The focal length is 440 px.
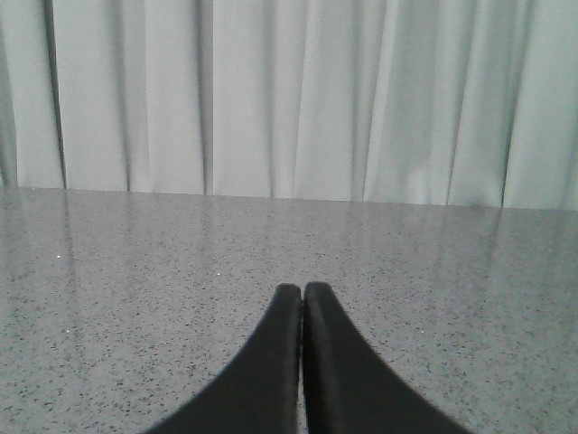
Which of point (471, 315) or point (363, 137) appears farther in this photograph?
point (363, 137)

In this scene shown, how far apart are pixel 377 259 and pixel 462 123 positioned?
1.095 ft

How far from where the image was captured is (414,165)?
76.7cm

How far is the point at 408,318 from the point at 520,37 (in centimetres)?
54.2

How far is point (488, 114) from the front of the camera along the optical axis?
0.73m

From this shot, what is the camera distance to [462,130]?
73.1 cm

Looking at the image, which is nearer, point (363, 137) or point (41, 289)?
point (41, 289)

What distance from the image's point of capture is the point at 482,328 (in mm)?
387

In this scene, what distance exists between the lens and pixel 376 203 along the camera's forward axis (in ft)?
2.48

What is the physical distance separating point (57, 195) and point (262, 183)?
1.102 ft

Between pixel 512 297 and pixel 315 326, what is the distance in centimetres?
42.2

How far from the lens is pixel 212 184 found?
0.77m

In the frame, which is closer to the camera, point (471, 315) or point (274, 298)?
point (274, 298)

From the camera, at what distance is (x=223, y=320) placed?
1.265 ft

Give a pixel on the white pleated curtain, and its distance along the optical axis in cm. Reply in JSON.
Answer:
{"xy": [289, 90], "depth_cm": 74.2}

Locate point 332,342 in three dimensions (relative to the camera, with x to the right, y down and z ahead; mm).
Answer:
(10, 28, 87)

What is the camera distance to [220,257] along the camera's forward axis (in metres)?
0.52

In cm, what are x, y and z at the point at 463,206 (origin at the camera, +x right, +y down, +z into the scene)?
(30.9, 1.5, 75.4)
